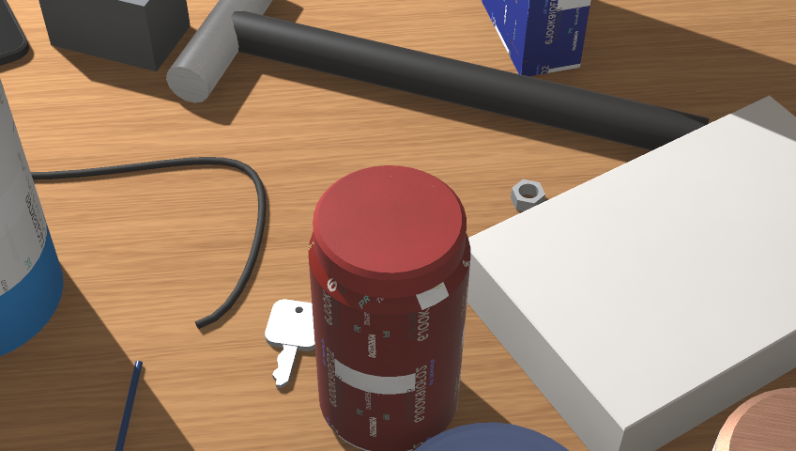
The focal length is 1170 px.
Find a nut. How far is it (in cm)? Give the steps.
Location: (527, 190)
Opposite edges: (511, 201), (541, 186)
Span in the image = sqrt((541 - 511)**2 + (201 - 186)**2) = 34 px
Physical span ~ 1.9 cm
Distance from the camera = focal length * physical span / span in the image = 1170 * 1.9 / 34 = 65.4 cm
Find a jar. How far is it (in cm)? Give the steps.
Location: (389, 305)
Opposite edges: (313, 308), (466, 308)
Span in the image = 466 - 313 = 153 px
Physical span ~ 6.2 cm
Distance from the camera = focal length * physical span / span in the image = 1170 * 6.2 / 153 = 47.4 cm
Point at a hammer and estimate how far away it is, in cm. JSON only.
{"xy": [415, 76], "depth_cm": 67.9}
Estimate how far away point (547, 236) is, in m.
0.572
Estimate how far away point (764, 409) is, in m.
0.425
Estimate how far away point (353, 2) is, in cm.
75.6
